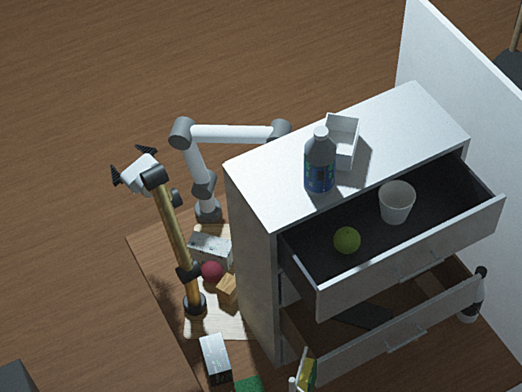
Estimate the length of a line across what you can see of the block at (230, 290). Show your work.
Real size ≈ 6.5 cm
Endpoints: (219, 282), (237, 296)
Size in pixels = √((237 − 219)² + (296 − 282)²) = 23 px
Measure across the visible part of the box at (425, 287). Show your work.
Real size ≈ 6.4 cm
Endpoints: (417, 294), (436, 279)
Size in pixels = √((436 − 417)² + (294 − 279)²) = 24 px
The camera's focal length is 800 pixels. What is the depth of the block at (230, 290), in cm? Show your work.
Depth = focal length × real size / size in pixels = 800 × 6.5 / 23 = 226.1 cm
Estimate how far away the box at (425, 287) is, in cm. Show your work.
Depth = focal length × real size / size in pixels = 800 × 6.4 / 24 = 213.3 cm
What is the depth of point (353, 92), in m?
3.854
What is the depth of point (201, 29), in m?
4.168
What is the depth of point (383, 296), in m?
2.129
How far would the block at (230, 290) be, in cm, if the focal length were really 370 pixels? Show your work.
Depth = focal length × real size / size in pixels = 370 × 6.5 / 23 = 104.6 cm
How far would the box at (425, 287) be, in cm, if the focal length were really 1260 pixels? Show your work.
Depth = focal length × real size / size in pixels = 1260 × 6.4 / 24 = 336.0 cm
